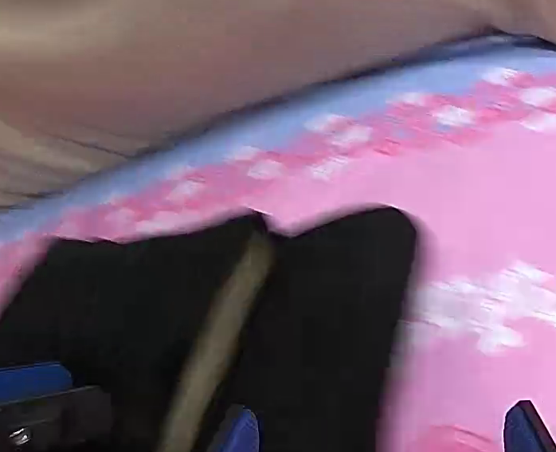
If you stretched a string from point (x=427, y=446) straight to point (x=283, y=65), how long would it be?
Answer:
44.1 cm.
What's the camera's distance to point (x=355, y=434)?
Answer:
17.6 cm.
Estimate the distance between the camera and point (x=139, y=50).
Answer:
50.5 cm.
Out of point (x=283, y=65) and point (x=409, y=332), which is closer in?
Answer:
Point (x=409, y=332).
please estimate depth for point (x=8, y=49)
Answer:
51.2 cm.
Compute the depth of point (x=427, y=446) in camera coordinates.
Answer:
18.4 cm.
